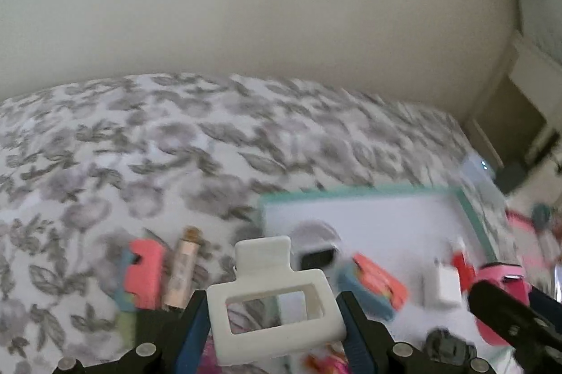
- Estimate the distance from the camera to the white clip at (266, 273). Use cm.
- 11.7 centimetres.
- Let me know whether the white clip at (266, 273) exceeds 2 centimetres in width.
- Yes.
